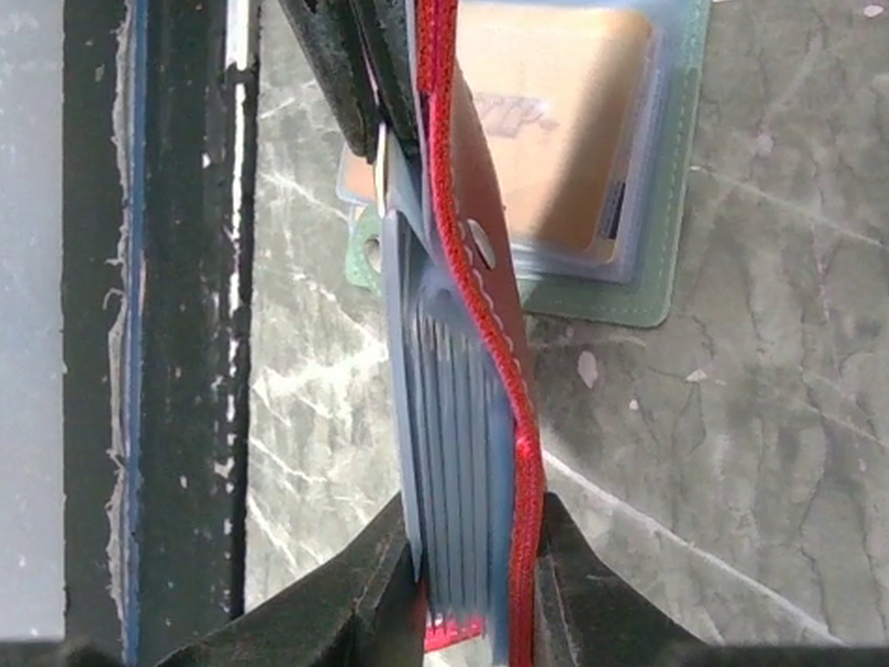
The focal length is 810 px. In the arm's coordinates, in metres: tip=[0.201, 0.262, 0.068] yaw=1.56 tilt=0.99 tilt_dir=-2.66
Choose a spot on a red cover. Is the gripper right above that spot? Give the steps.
Red cover: pixel (520, 469)
Where the gripper would land: (630, 478)
Offset right in the picture ≈ 0.028 m (as if seen from straight overhead; perspective puts the point's pixel left of the landing spot)
Offset up in the picture ≈ 0.012 m
Picture right, in the arm's axes = (cos(yaw), sin(yaw)) = (cos(1.56), sin(1.56)) = (0.011, 1.000)
Picture up, in the arm's axes = (-sin(yaw), cos(yaw)) = (-1.000, 0.011)
Move = offset right × picture right + offset up × picture up = 0.028 × (0.011, 1.000) + 0.012 × (-1.000, 0.011) = (-0.012, 0.028) m
Target = tip + move = (0.201, 0.262) + (-0.012, 0.028) = (0.189, 0.290) m
Length of the move = √((-0.012)² + 0.028²) = 0.030 m
Lined up (within 0.02 m)? 0.030 ≥ 0.02, so no
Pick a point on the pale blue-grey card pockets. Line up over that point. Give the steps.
Pale blue-grey card pockets: pixel (454, 432)
Where the gripper would land: (630, 478)
Offset right in the picture ≈ 0.020 m (as if seen from straight overhead; perspective puts the point's pixel left of the landing spot)
Offset up in the picture ≈ 0.017 m
Picture right, in the arm's axes = (cos(yaw), sin(yaw)) = (cos(1.56), sin(1.56)) = (0.011, 1.000)
Picture up, in the arm's axes = (-sin(yaw), cos(yaw)) = (-1.000, 0.011)
Move = offset right × picture right + offset up × picture up = 0.020 × (0.011, 1.000) + 0.017 × (-1.000, 0.011) = (-0.017, 0.020) m
Target = tip + move = (0.201, 0.262) + (-0.017, 0.020) = (0.184, 0.282) m
Length of the move = √((-0.017)² + 0.020²) = 0.026 m
Lined up to begin with (within 0.02 m)? 0.026 ≥ 0.02, so no
